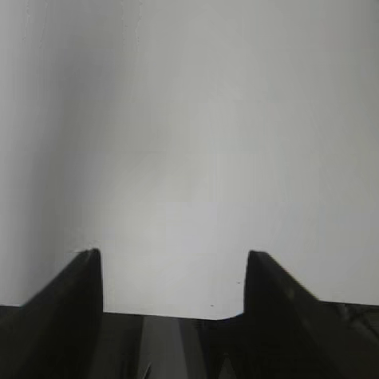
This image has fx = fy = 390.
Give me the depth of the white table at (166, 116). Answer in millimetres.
319 millimetres.
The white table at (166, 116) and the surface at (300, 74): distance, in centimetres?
11.8 centimetres.
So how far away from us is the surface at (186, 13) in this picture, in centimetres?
30.9 centimetres.
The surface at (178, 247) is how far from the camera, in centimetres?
33.6 centimetres.
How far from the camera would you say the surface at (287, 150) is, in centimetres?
34.0 centimetres.
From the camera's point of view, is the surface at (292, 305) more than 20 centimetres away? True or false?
False.
